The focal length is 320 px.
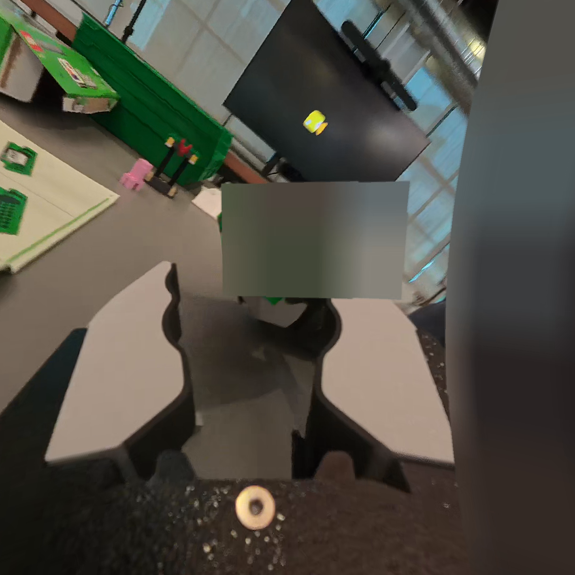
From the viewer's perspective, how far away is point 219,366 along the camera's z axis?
24.5 centimetres

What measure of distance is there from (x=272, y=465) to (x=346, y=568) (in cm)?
17.8

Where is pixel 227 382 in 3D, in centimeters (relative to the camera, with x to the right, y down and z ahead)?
(-4.7, 7.2, 23.7)

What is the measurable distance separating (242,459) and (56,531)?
6.41 inches

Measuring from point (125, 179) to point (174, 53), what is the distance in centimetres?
408.9

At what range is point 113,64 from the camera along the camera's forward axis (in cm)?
50.0

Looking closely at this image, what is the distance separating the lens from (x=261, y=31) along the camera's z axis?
353.9 cm

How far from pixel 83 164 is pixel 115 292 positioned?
23.2 cm

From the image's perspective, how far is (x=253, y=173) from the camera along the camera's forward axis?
0.860 metres

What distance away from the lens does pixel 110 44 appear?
489 mm

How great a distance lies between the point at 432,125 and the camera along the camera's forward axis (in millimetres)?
4403

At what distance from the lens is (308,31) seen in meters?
2.498

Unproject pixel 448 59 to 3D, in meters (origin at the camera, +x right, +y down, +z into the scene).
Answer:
(1.634, -2.376, 3.518)

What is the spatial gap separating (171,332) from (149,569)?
53 mm

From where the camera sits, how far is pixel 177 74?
3537 millimetres

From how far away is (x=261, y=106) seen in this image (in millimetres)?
2653

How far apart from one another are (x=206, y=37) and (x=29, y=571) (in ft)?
14.828

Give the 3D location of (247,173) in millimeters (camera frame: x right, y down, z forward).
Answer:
(-114, -310, 853)
